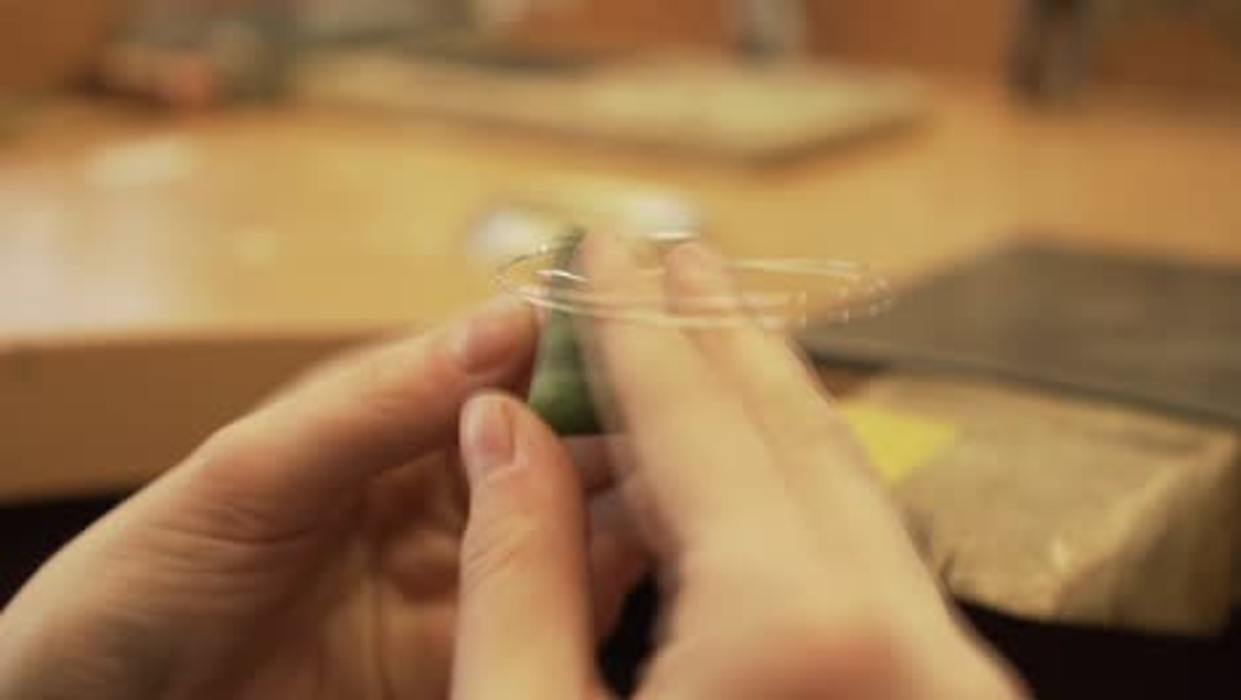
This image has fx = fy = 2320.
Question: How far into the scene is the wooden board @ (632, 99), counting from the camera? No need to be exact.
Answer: Roughly 104 centimetres.

